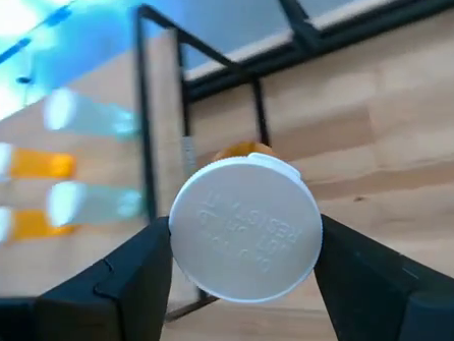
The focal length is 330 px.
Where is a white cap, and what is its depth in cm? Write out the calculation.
Position in the image: (245, 229)
Opposite edges: (231, 158), (260, 302)
Size in the image = √((260 − 231)² + (302 − 158)²) = 147 px
True size ≈ 4.4 cm
Distance = focal length × true size ÷ size in the image = 330 × 4.4 ÷ 147 = 9.9 cm
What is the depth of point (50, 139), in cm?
32.2
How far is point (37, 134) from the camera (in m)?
0.337
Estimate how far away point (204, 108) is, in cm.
40.5
